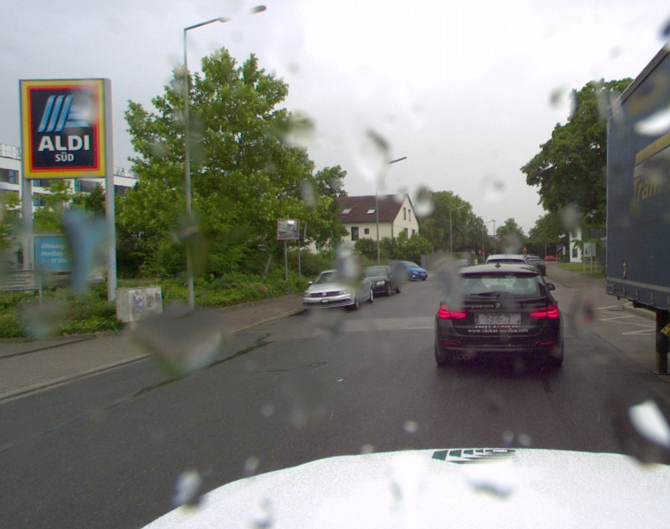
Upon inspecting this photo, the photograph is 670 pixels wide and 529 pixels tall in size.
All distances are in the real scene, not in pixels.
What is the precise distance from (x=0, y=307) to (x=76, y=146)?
425cm

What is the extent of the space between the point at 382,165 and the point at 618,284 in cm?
3272

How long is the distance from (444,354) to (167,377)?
4.17m

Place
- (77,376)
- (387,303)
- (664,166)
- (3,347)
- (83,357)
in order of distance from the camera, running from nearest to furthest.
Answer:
(664,166) < (77,376) < (83,357) < (3,347) < (387,303)

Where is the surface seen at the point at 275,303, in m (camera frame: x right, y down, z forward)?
(-2.00, 1.47, 20.75)

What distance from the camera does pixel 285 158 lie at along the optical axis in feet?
83.3

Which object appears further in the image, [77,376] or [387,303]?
[387,303]

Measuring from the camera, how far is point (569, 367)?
5.69m

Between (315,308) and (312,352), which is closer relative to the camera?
(312,352)

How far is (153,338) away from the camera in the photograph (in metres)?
12.6

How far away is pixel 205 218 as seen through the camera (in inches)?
858

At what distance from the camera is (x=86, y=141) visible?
14895mm

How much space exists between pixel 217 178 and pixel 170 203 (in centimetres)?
235

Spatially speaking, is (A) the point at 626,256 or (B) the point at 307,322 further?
(B) the point at 307,322

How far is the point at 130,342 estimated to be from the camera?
12.3 metres

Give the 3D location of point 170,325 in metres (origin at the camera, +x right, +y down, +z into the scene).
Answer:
(-3.99, 1.54, 14.82)

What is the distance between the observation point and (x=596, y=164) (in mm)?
28532

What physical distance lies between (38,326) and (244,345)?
5.09 metres

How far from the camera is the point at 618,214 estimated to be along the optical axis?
21.0ft

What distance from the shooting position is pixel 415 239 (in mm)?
58766

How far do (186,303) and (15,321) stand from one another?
4.43m

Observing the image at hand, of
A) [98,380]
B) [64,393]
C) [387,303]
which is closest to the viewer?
[64,393]

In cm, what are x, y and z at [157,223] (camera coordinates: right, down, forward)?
(-686, -170, 2362)
